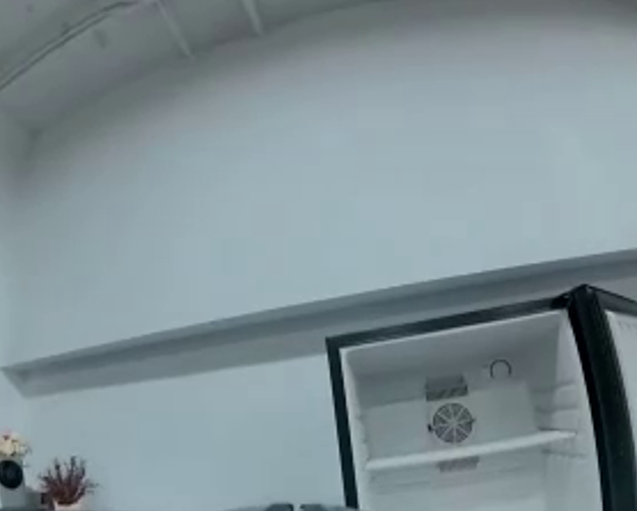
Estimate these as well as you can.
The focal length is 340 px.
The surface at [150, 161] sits 1.64 m from the camera.
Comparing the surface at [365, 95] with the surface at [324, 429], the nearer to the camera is the surface at [324, 429].
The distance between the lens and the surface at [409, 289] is 1.12 m.
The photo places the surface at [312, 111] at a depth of 1.50 m.
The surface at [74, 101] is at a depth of 2.08 m.
